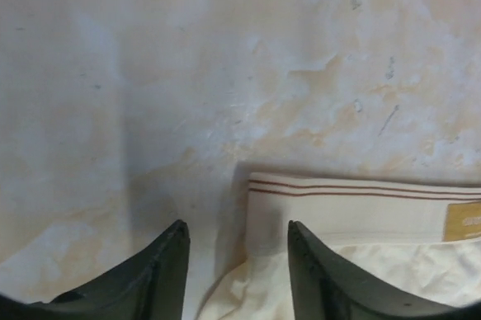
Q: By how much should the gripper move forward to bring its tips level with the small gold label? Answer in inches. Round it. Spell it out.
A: Two inches.
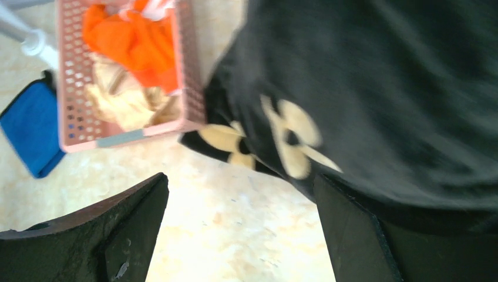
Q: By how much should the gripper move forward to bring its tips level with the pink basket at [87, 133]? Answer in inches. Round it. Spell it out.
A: Eight inches.
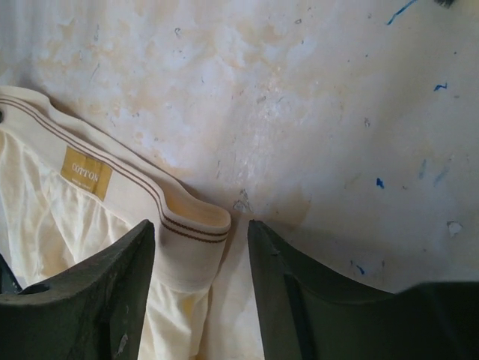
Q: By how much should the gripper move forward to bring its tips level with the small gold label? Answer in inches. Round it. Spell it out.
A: Three inches.
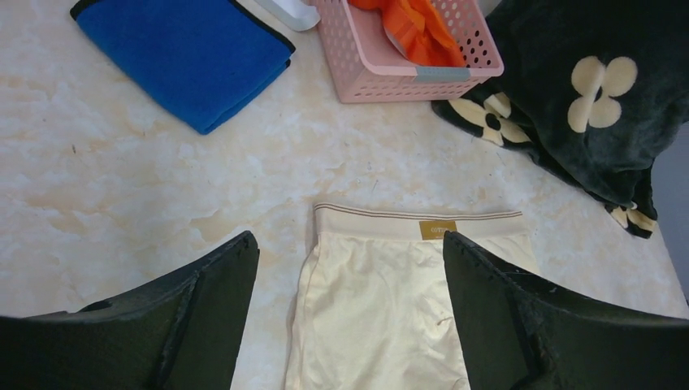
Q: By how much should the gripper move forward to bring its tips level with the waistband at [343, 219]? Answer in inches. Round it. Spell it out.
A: Six inches.
